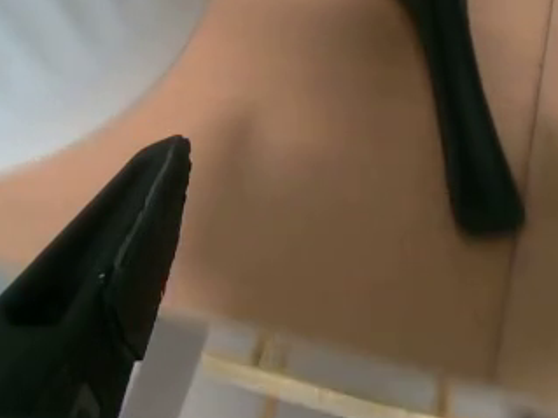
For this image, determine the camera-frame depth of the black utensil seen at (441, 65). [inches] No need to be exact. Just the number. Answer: 7
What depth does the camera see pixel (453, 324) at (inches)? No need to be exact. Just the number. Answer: 6
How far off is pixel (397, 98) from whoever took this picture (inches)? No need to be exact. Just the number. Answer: 7
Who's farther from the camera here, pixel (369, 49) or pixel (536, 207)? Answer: pixel (369, 49)
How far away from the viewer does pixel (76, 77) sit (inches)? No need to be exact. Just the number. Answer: 7
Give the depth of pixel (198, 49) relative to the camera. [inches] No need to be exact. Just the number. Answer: 8
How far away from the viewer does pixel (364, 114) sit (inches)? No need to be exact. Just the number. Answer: 7
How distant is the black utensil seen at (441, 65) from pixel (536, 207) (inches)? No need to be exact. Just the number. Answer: 2
